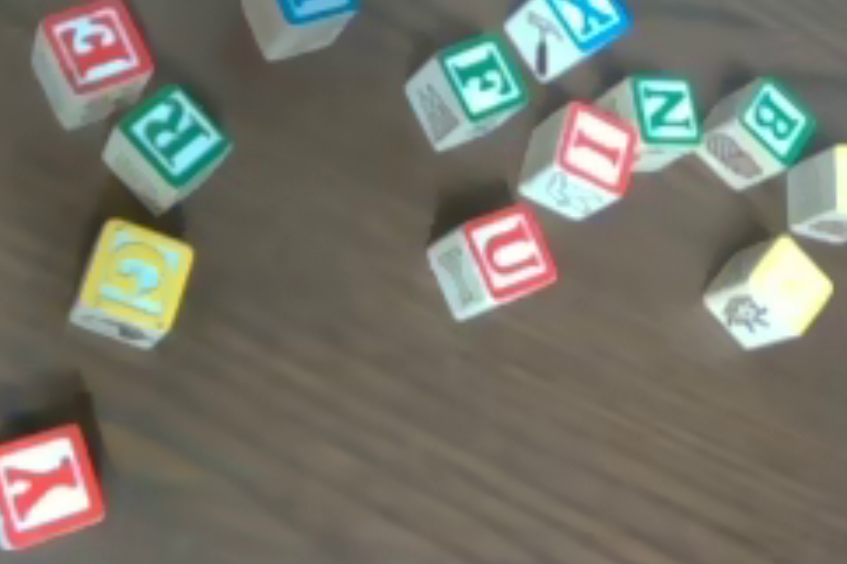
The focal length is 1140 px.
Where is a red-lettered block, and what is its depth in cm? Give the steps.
Position in the image: (40, 478)
Endpoints: (26, 440), (55, 538)
Apparent size = √((55 - 26)² + (538 - 440)²) = 102 px
Real size ≈ 3.0 cm
Depth = focal length · real size / apparent size = 1140 · 3.0 / 102 = 33.5 cm
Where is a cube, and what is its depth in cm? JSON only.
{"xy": [295, 1], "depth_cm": 40.2}
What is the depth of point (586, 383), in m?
0.43
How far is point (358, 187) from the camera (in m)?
0.42
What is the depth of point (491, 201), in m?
0.44
